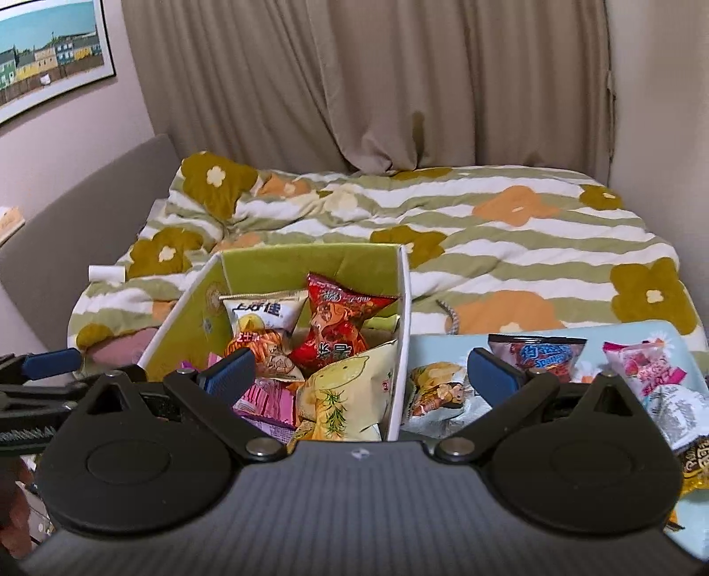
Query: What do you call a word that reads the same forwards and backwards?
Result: It is called a palindrome.
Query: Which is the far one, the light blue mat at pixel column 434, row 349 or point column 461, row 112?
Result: point column 461, row 112
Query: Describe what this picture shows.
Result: A dark gripper is in front of an open box of colourful snack bags, with more bags on a light blue surface to the right and a bed with a striped, flowery cover behind.
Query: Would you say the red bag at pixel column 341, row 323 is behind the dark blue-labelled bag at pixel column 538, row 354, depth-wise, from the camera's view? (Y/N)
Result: Y
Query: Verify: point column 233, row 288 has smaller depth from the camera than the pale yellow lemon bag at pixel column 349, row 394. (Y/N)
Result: N
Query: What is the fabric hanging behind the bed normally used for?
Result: It is a curtain, normally used to block light and give privacy.
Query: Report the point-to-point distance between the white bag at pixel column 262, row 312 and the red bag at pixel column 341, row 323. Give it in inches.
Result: about 3.8 inches
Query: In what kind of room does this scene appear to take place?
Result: It appears to be a bedroom.
